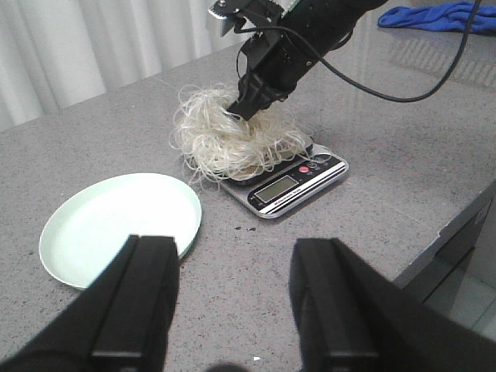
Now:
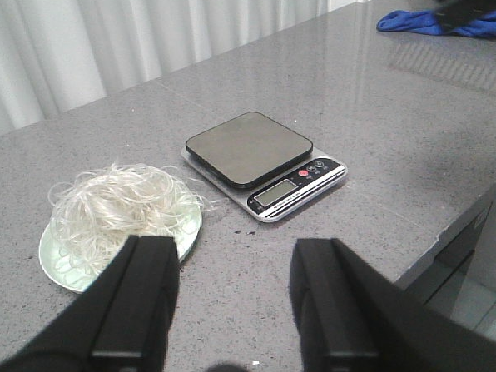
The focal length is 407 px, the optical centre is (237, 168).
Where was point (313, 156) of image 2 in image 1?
[313, 153]
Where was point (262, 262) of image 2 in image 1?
[263, 258]
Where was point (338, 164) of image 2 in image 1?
[339, 160]
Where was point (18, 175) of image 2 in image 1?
[18, 171]
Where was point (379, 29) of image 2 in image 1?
[379, 25]
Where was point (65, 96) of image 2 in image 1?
[65, 92]
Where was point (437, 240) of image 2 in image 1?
[438, 236]
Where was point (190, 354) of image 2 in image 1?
[191, 349]
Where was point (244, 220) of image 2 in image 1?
[244, 217]
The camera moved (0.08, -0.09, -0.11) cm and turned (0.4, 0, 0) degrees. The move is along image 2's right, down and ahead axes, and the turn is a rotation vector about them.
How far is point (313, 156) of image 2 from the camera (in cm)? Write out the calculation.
In image 1: (313, 153)
Lens distortion: small
Without the rotation = (313, 153) rotated by (-0.4, 0, 0) degrees = (313, 156)
Shift in x = 313 - 313 = 0 px, too small to triangulate
Depth: about 54.8 cm
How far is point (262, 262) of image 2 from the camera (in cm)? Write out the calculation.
In image 1: (263, 258)
Lens distortion: small
Without the rotation = (263, 258) rotated by (-0.4, 0, 0) degrees = (263, 261)
Shift in x = 263 - 262 = 1 px, too small to triangulate
Depth: about 43.7 cm
